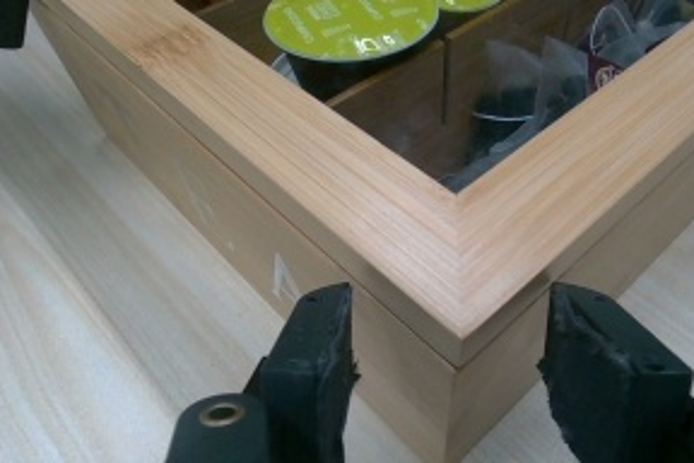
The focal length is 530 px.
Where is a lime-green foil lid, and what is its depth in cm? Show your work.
Location: (331, 30)
Edges: (266, 31), (430, 31)
Size in pixels = 430 - 266 = 164 px
Physical size ≈ 4.8 cm
Distance from the camera = focal length × physical size / size in pixels = 530 × 4.8 / 164 = 15.5 cm
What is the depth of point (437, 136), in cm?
18.5
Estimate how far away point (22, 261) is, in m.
0.211
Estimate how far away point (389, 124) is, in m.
0.164
